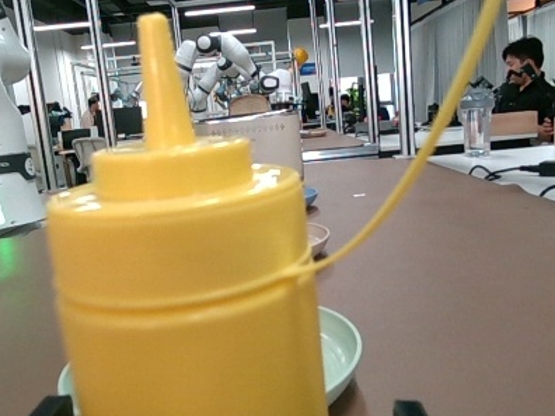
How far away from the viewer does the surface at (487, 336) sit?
40.5 centimeters.
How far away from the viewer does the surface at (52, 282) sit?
66.5 centimeters.
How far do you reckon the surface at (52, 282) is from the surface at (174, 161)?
62.2 centimeters.
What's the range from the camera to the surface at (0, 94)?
103.2 centimeters.
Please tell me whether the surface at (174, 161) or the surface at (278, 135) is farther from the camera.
The surface at (278, 135).
